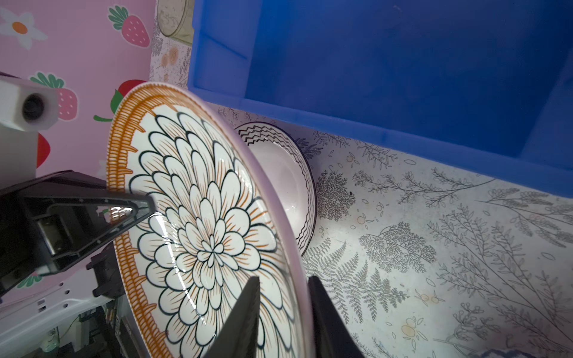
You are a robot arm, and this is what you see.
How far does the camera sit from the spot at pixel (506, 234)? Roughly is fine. The spot at pixel (506, 234) appears at a camera distance of 18 centimetres.
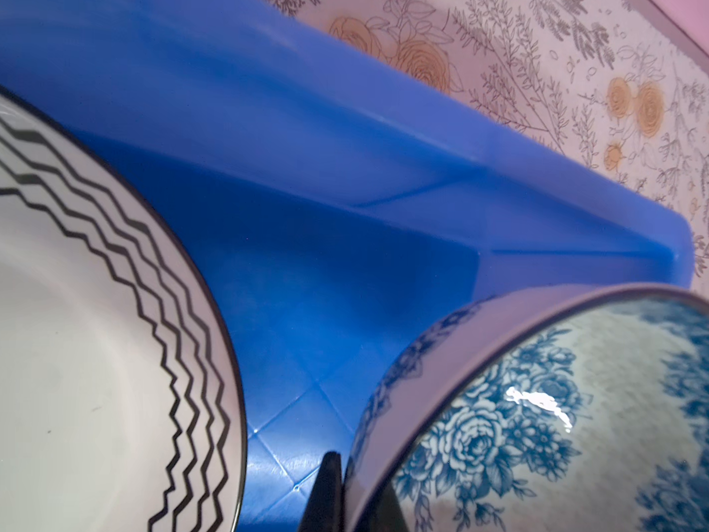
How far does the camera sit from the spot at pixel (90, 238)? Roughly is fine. The spot at pixel (90, 238) appears at a camera distance of 10 centimetres.
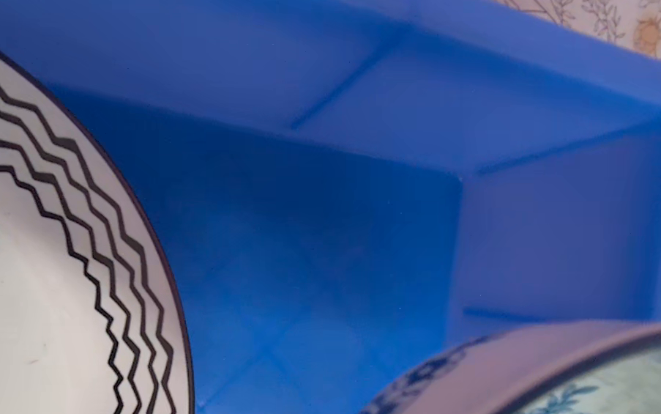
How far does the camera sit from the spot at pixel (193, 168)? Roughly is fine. The spot at pixel (193, 168) appears at a camera distance of 19 centimetres.
